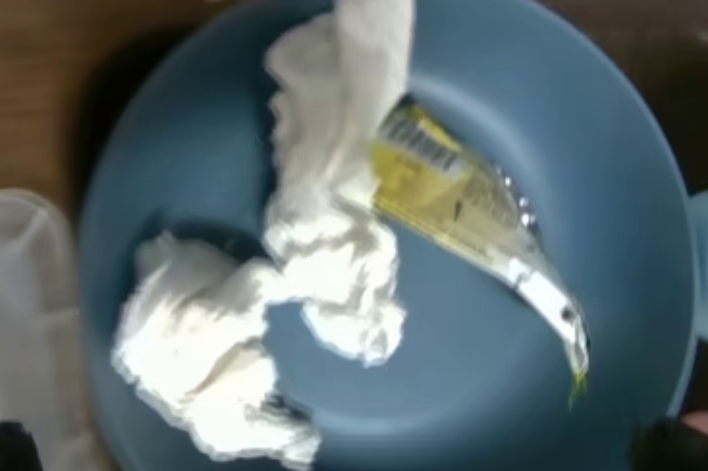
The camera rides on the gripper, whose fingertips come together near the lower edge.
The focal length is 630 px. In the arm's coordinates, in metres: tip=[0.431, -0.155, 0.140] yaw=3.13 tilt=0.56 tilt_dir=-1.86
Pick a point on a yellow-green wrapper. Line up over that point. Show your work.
Yellow-green wrapper: pixel (462, 201)
Where the gripper would land: (271, 365)
Gap right in the image: about 0.062 m
Gap up in the image: about 0.054 m
Image right, in the arm's axes = (cos(yaw), sin(yaw)) = (cos(3.13), sin(3.13)) = (-1.000, 0.012)
Image up, in the arm's axes = (-sin(yaw), cos(yaw)) = (-0.012, -1.000)
Move = gap right * image right + gap up * image up = 0.062 * (-1.000, 0.012) + 0.054 * (-0.012, -1.000) = (-0.063, -0.053) m
Target = tip + move = (0.431, -0.155) + (-0.063, -0.053) = (0.368, -0.208) m
Length of the move = sqrt((-0.063)^2 + (-0.053)^2) = 0.082 m
Already lined up (within 0.02 m)? 0.082 >= 0.02, so no
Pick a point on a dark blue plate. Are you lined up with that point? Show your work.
Dark blue plate: pixel (481, 365)
Where the gripper would land: (271, 365)
Gap right in the image: about 0.086 m
Gap up in the image: about -0.006 m
Image right, in the arm's axes = (cos(yaw), sin(yaw)) = (cos(3.13), sin(3.13)) = (-1.000, 0.012)
Image up, in the arm's axes = (-sin(yaw), cos(yaw)) = (-0.012, -1.000)
Move = gap right * image right + gap up * image up = 0.086 * (-1.000, 0.012) + (-0.006) * (-0.012, -1.000) = (-0.086, 0.007) m
Target = tip + move = (0.431, -0.155) + (-0.086, 0.007) = (0.345, -0.148) m
Length of the move = sqrt((-0.086)^2 + 0.007^2) = 0.086 m
Lined up (within 0.02 m)? 0.086 >= 0.02, so no
